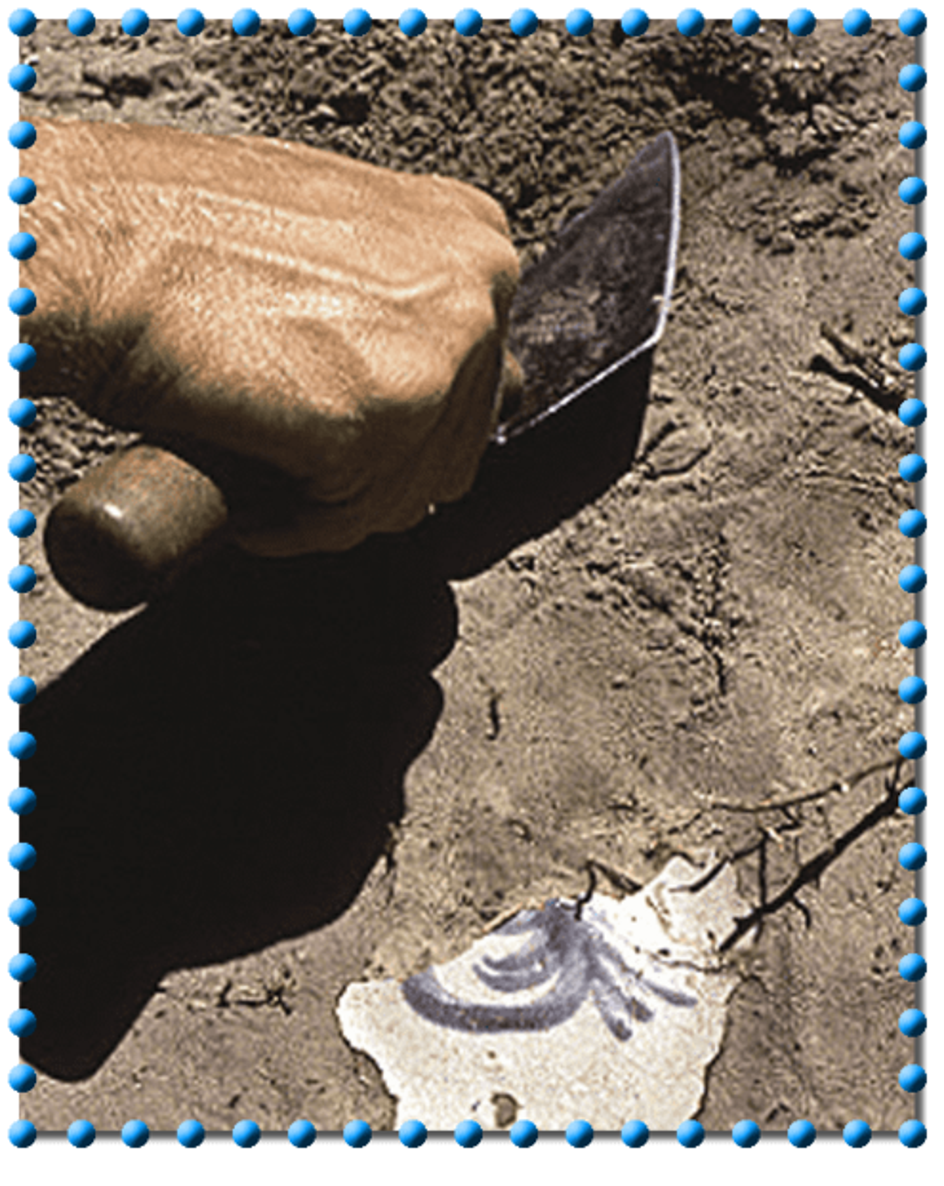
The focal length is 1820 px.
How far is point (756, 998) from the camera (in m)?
0.413
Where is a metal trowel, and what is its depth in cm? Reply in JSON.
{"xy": [548, 344], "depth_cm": 43.7}
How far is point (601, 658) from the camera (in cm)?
43.0
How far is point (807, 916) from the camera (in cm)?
41.4
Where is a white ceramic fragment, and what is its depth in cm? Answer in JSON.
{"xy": [563, 1015], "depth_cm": 41.3}
